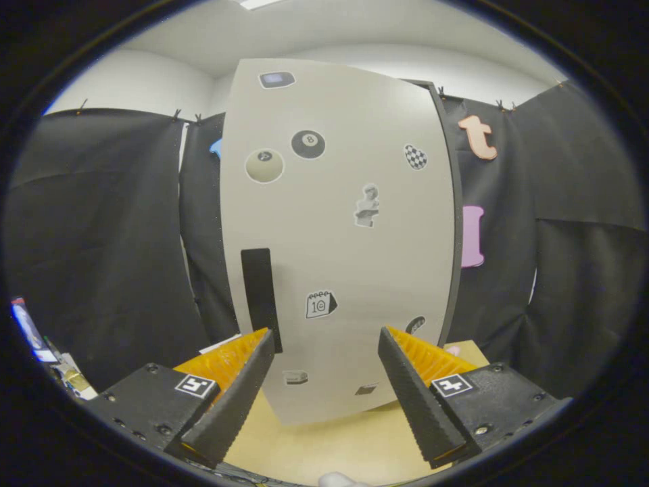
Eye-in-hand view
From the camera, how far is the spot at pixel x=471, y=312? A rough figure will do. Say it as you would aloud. Eighty-three centimetres
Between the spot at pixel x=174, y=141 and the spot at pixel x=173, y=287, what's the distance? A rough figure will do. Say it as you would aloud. Eighty-nine centimetres
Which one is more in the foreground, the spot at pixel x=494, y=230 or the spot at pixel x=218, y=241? The spot at pixel x=494, y=230
